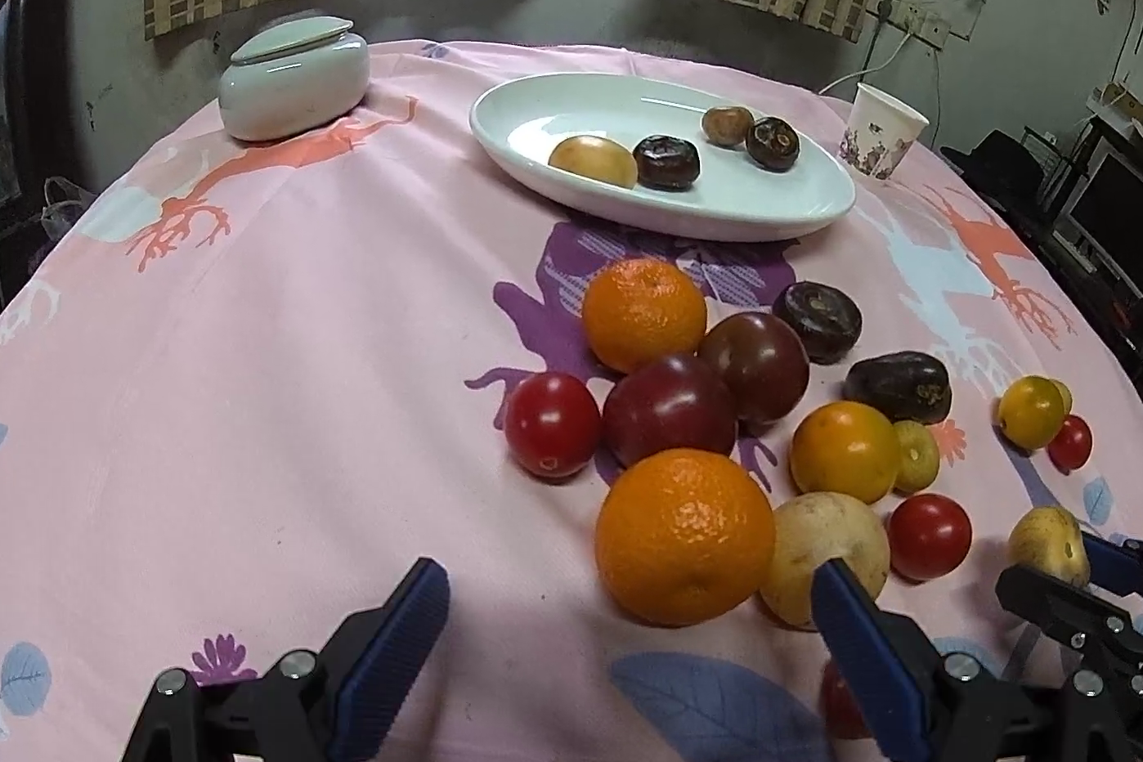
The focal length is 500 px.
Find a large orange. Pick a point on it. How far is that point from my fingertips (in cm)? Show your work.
Where the fingertips would meet: pixel (626, 554), depth ≈ 13.1 cm
Large orange: pixel (683, 537), depth ≈ 11.0 cm
Ahead = object depth - fingertip depth = 11.0 - 13.1 = -2.1 cm
Right of the fingertips ≈ 1.3 cm
Down from the fingertips ≈ -0.9 cm
Total distance = √(ahead² + right² + down²) = √((-2.1)² + 1.3² + (-0.9)²) = 2.6 cm
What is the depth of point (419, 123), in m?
0.29
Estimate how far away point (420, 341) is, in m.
0.18
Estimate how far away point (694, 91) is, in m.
0.36
